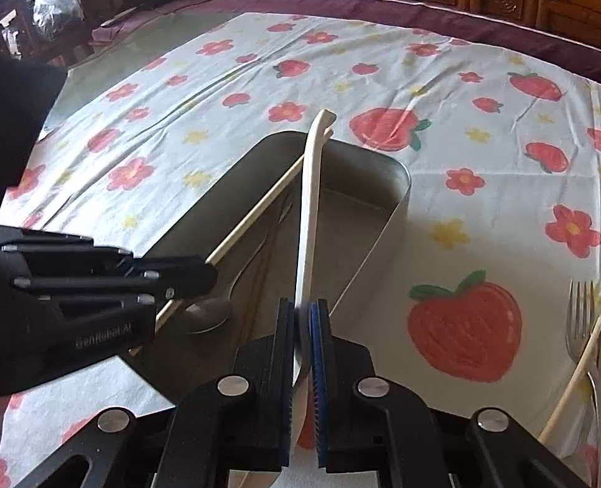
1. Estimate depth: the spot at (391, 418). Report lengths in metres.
Roughly 0.070 metres.
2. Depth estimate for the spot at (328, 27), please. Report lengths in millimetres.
The camera is 583 millimetres from the spot at (328, 27).
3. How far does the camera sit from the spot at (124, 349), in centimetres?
I'd say 13.0 centimetres.
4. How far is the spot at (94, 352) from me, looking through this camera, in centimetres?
The depth is 11.5 centimetres.
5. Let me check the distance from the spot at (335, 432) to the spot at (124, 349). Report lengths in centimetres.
Estimated: 9.3 centimetres.
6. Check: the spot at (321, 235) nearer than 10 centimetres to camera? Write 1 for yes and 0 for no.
0
